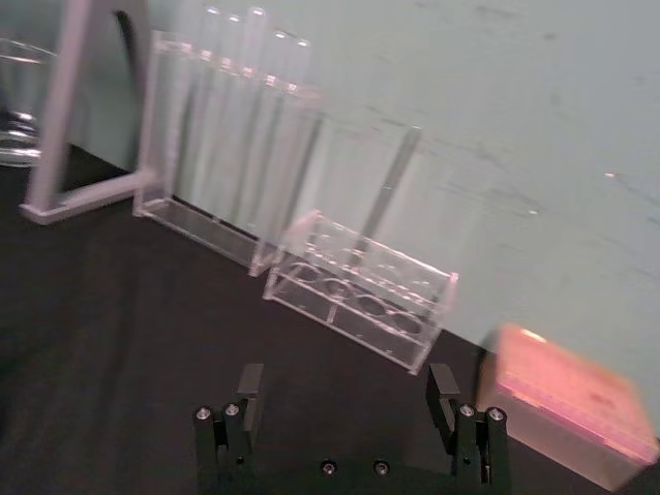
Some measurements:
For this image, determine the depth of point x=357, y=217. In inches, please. 17 inches
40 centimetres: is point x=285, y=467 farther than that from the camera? no
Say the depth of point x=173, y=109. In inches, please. 16 inches
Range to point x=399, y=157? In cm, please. 39 centimetres
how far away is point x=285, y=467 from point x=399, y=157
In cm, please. 28 centimetres
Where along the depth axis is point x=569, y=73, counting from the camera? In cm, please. 32 centimetres
